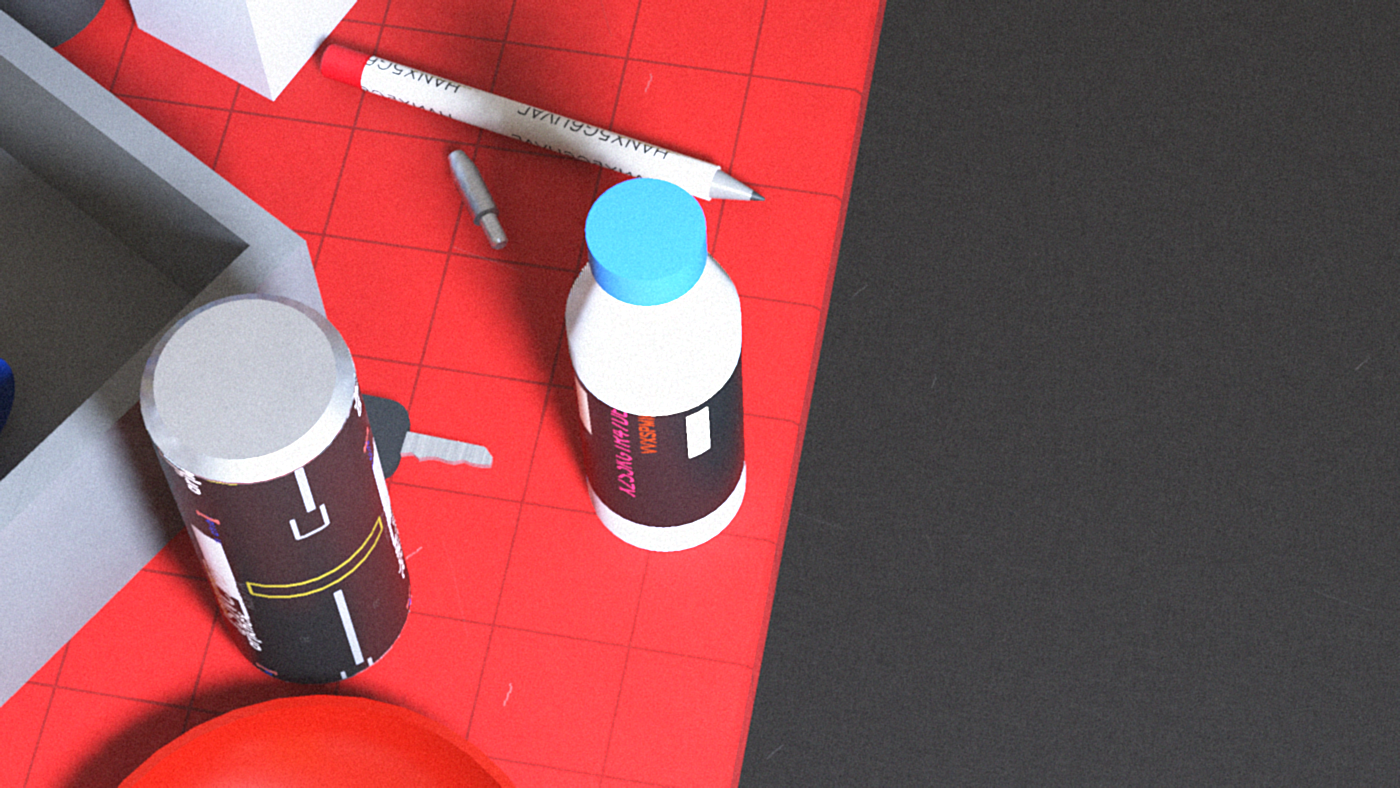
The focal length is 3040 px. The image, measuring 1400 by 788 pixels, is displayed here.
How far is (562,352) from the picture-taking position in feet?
2.955

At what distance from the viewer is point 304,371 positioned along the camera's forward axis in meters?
0.746

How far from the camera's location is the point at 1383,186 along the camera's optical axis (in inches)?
66.67

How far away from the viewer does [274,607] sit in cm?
80.2

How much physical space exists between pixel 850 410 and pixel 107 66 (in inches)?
29.15

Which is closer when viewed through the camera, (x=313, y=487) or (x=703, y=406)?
(x=313, y=487)

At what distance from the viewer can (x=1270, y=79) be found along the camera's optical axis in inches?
68.08

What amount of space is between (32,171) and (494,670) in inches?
8.72

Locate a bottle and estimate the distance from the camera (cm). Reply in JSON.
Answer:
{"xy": [657, 369], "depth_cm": 77.9}

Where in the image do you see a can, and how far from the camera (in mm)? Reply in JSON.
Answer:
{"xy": [279, 485], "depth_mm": 742}

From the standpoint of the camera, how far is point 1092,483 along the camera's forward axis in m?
1.611

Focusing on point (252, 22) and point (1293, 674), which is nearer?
point (252, 22)

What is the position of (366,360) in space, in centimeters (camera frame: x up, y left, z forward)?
(1.0, 9.9, 90.1)

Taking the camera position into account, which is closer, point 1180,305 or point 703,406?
point 703,406

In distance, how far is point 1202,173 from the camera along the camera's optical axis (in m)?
1.701

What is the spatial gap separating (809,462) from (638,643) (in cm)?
77.1

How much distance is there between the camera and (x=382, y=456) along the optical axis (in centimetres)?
88.2

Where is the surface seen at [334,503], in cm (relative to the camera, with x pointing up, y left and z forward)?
(-2.8, 9.2, 76.5)

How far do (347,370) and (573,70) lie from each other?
226 millimetres
